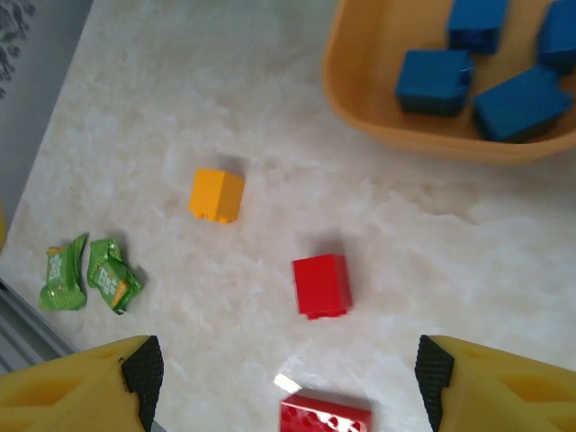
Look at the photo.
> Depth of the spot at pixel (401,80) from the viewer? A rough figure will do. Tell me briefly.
Its depth is about 235 mm.
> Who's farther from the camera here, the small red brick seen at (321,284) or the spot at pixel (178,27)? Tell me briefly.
Farther: the spot at pixel (178,27)
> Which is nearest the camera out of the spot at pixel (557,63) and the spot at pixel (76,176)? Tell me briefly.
The spot at pixel (557,63), it seems.
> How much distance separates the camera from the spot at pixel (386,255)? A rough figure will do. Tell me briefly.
About 258 mm.
